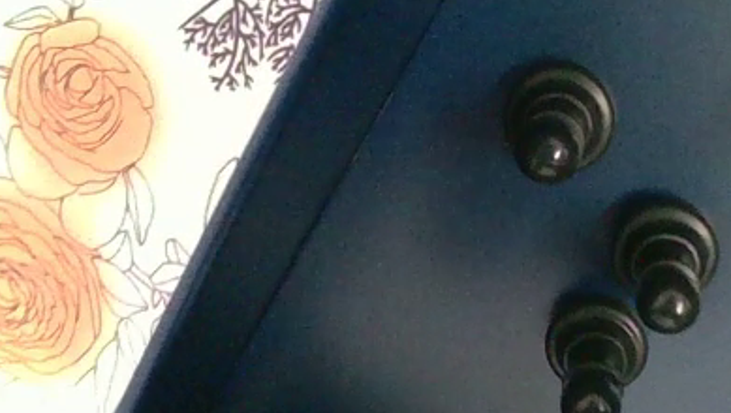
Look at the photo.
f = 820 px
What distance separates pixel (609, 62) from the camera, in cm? 11.1 cm
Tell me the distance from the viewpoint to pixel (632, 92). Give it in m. 0.111 m
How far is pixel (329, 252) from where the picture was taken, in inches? 5.3 in
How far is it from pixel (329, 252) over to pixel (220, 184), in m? 0.022 m
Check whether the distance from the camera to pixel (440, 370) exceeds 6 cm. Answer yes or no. Yes
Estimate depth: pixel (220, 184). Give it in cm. 14.0 cm
